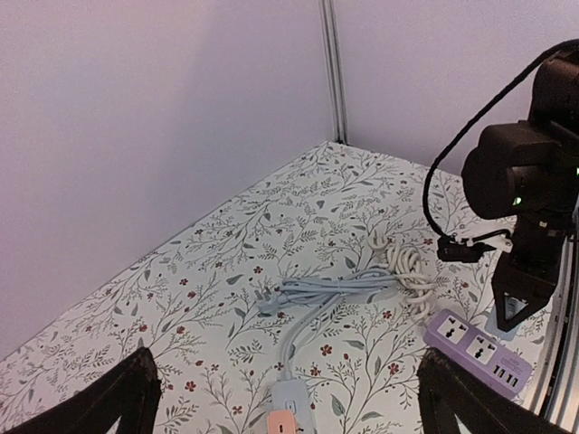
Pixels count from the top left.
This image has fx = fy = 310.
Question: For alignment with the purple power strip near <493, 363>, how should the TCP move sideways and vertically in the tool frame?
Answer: 0.255 m right and 0.205 m down, roughly.

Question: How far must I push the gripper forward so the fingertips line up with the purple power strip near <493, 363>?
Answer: 0.125 m more.

